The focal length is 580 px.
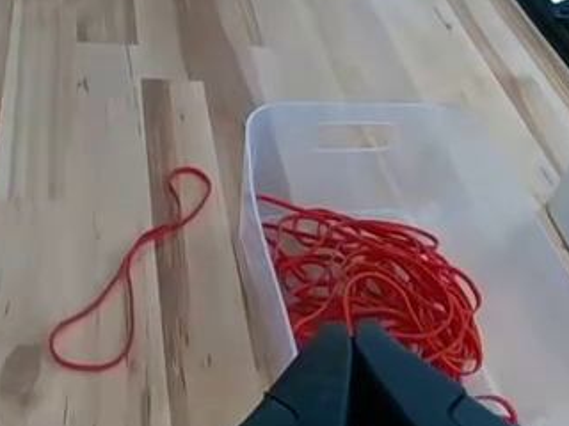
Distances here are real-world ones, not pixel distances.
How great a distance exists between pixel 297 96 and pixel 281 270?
0.567 ft

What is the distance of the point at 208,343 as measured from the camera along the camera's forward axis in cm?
29.2

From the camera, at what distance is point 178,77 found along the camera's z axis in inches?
16.85

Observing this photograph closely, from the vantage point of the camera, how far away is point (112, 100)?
0.397 m

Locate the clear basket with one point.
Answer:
(432, 265)

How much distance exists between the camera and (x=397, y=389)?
7.3cm

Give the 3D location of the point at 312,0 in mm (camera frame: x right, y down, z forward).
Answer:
(26, -194, 541)

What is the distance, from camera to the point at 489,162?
43.9 cm

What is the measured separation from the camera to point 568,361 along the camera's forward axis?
330 mm

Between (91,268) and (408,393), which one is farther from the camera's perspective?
(91,268)

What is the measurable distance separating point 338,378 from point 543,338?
30.5cm

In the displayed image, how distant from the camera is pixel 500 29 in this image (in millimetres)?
588

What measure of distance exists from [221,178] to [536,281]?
0.213 metres

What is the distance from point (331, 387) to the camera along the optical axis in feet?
0.241

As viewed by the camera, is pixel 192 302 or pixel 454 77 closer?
pixel 192 302

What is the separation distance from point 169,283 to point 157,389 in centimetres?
6.1

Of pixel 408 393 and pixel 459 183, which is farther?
pixel 459 183

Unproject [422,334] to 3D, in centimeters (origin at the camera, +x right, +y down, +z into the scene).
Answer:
(6.8, 6.0, 27.9)
